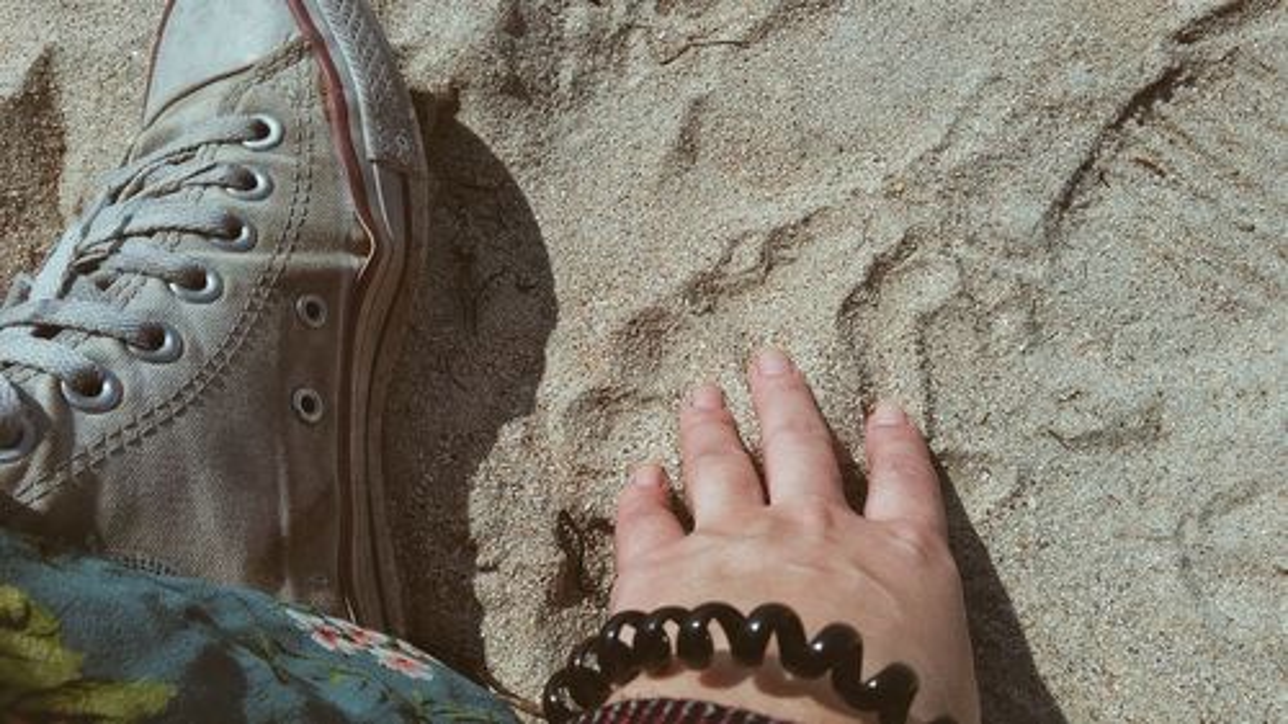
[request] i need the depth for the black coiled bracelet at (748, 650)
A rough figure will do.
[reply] 50 centimetres
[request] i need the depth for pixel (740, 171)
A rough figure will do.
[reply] 61 centimetres
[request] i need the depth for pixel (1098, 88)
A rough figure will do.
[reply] 60 centimetres
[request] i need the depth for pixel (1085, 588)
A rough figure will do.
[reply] 56 centimetres
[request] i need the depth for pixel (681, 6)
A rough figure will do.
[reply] 63 centimetres
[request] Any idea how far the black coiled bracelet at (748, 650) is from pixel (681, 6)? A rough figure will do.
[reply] 21 centimetres
